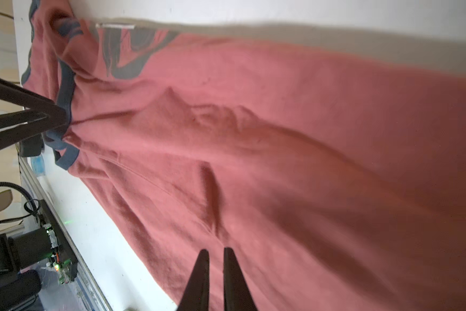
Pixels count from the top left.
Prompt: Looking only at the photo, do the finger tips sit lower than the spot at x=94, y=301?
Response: no

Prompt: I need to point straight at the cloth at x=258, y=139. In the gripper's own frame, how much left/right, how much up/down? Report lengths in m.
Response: 0.025 to the right, 0.052 up

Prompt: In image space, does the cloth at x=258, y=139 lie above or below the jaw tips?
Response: above

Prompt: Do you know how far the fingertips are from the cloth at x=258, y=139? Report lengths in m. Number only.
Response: 0.064

